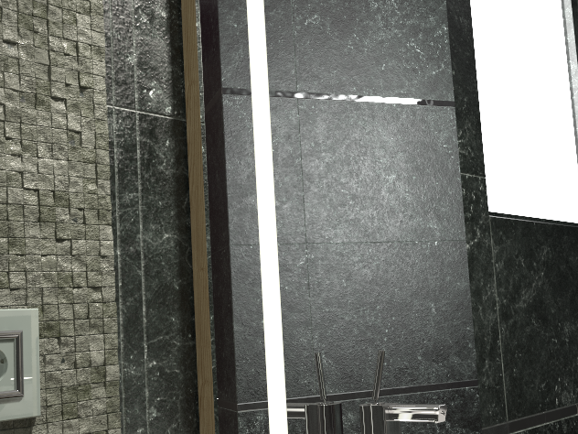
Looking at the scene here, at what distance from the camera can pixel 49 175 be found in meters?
1.04

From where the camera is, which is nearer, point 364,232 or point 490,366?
point 364,232

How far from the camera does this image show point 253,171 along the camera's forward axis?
4.05ft

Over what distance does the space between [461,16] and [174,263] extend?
3.37 ft

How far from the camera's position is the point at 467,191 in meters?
1.75

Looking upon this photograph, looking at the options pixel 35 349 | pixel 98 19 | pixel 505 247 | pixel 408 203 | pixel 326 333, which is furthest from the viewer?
pixel 505 247

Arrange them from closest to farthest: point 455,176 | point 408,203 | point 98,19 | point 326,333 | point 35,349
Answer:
point 35,349 < point 98,19 < point 326,333 < point 408,203 < point 455,176

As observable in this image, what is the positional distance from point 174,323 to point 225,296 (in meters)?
0.08

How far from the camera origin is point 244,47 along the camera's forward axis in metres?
1.26

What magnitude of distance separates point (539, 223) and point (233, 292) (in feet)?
3.53

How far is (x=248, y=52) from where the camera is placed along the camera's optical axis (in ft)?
4.14

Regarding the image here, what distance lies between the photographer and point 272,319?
4.00ft

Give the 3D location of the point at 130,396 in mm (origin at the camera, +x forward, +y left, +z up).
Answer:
(1080, 209, -239)

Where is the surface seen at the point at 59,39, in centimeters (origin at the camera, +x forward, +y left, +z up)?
(108, 30, 23)

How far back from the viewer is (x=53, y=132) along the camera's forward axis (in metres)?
1.06

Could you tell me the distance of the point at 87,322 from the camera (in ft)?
3.44

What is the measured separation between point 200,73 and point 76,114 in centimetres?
20

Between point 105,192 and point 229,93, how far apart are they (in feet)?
0.82

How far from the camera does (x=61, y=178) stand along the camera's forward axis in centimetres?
105

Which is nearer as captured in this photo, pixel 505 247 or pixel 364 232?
pixel 364 232

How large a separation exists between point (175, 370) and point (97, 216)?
0.24 meters

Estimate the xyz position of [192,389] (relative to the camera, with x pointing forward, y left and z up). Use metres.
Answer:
(1.15, 0.14, -0.25)

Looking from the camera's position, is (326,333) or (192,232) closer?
(192,232)
